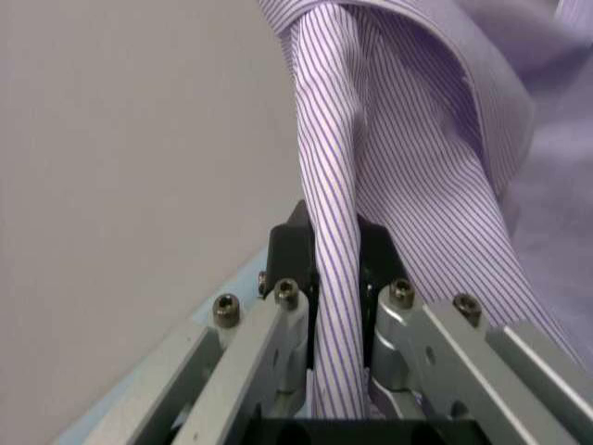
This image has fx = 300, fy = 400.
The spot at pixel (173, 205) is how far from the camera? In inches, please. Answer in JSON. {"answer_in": 20.8}
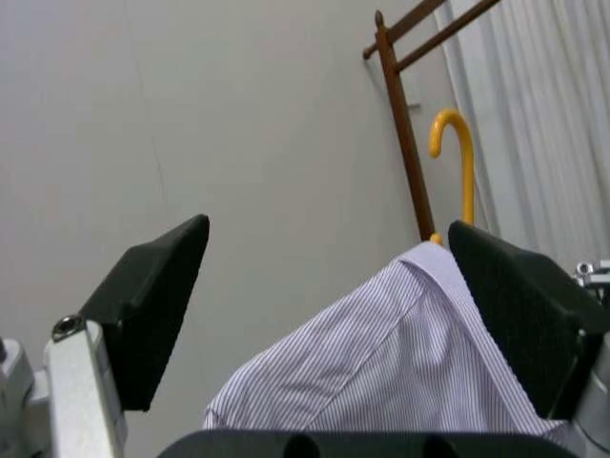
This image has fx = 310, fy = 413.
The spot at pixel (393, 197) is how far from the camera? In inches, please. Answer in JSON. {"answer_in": 39.9}
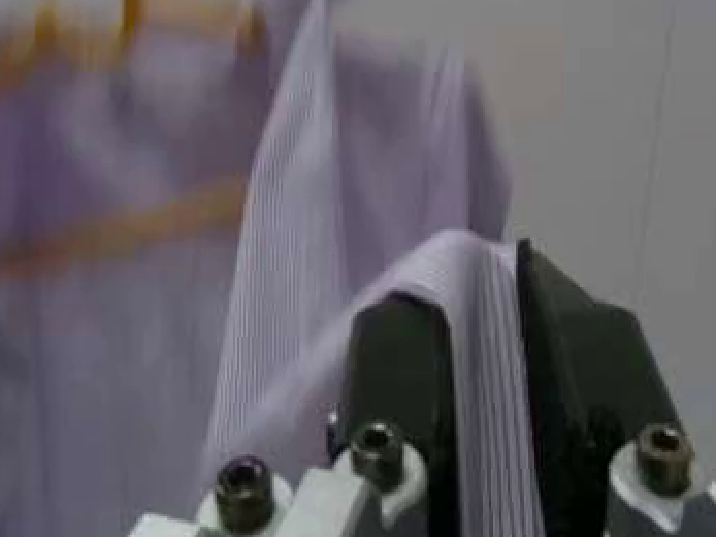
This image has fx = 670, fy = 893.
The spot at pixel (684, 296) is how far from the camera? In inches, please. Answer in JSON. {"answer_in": 23.0}
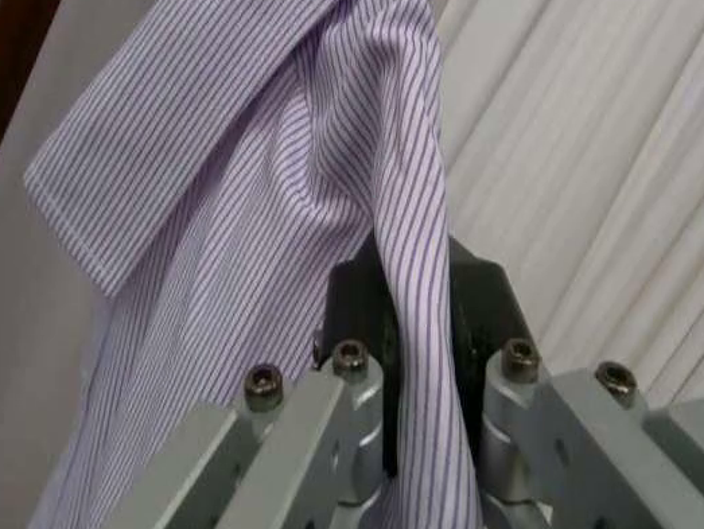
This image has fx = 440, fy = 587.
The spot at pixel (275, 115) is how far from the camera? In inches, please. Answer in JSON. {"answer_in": 6.6}
